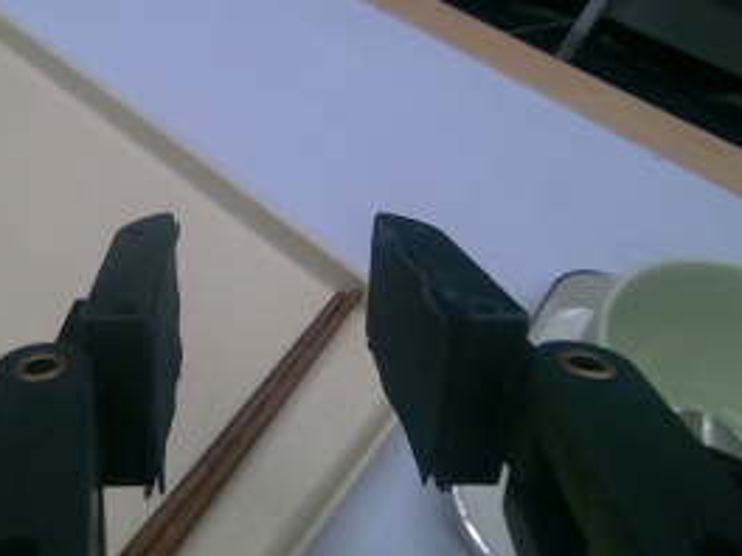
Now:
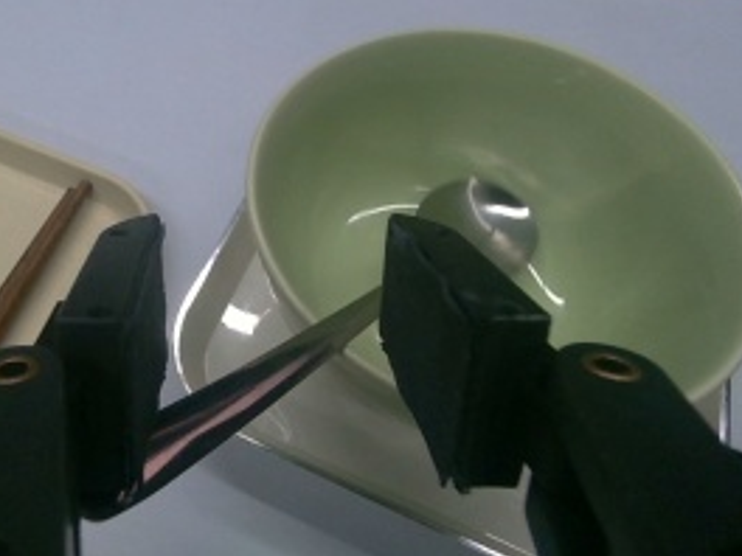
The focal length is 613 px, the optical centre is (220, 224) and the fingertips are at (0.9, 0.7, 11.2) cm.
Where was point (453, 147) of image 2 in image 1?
[704, 381]
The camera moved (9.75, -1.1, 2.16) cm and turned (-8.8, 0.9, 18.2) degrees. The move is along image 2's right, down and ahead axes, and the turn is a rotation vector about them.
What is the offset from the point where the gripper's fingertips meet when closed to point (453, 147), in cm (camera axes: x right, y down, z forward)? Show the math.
In image 1: (704, 381)
Lens distortion: small
Without the rotation = (704, 381) rotated by (8.8, -0.9, -18.2) degrees = (694, 131)
Disparity in x = 694 - 453 = 241 px
Pixels from centre = 694 - 220 = 474 px
Depth = (focal length * move right - pixels from centre * move ahead) / disparity = (613 * 9.75 - 474 * 2.16) / 241 = (5976.75 - 1023.84) / 241 = 4952.91 / 241 = 20.6 cm
Right of the camera = (x - centre x) * depth / focal length = (453 - 220) * 20.6 / 613 = 7.8 cm
Down from the camera = (y - centre y) * depth / focal length = (147 - 224) * 20.6 / 613 = -2.6 cm
From the fingertips = (right, down, depth) - fingertips = (7.8, -2.6, 20.6) - (0.9, 0.7, 11.2) = (6.9, -3.3, 9.4) cm
Between the fingers? no
